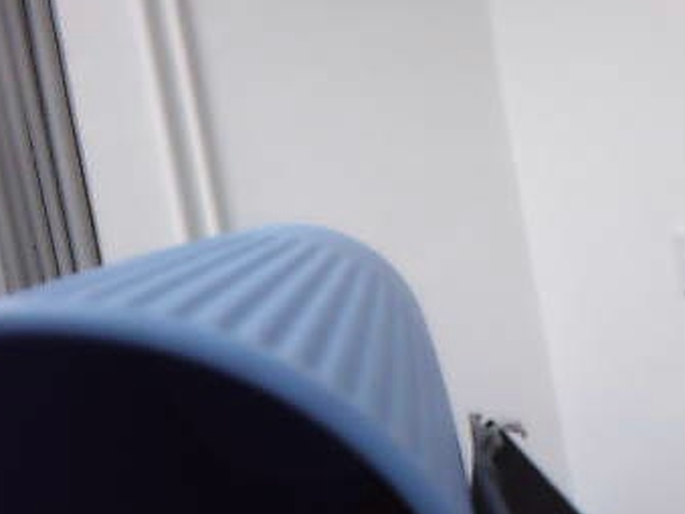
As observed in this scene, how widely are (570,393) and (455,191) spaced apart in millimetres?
368

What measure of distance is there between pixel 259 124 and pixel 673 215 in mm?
571

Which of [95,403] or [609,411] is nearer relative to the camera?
[95,403]

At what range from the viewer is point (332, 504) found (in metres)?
0.196

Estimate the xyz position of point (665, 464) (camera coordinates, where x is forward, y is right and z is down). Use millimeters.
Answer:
(1243, 457, 295)

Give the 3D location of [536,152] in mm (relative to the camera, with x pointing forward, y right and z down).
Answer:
(1346, 290, -157)

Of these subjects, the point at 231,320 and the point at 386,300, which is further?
the point at 386,300

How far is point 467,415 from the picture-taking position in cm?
138.2

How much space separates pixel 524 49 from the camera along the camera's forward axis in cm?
132.8

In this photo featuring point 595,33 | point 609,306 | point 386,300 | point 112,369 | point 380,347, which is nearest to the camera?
point 380,347

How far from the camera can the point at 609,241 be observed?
1.249 m

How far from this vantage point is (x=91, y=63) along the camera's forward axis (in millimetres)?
1343

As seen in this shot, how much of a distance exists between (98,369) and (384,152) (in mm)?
1171

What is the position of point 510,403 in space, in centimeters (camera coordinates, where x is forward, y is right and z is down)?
(140.0, 26.1, 23.0)

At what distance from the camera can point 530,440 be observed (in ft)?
4.623

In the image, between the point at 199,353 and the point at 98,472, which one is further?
the point at 98,472

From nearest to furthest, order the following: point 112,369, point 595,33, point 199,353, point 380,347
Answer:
1. point 199,353
2. point 380,347
3. point 112,369
4. point 595,33

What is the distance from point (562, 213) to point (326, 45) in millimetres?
417

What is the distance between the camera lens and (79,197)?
1.458 meters

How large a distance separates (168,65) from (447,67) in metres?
0.392

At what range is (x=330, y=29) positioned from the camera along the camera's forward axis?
1.294 m

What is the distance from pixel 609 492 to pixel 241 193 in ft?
2.344

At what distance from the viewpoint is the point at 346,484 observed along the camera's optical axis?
0.196 meters
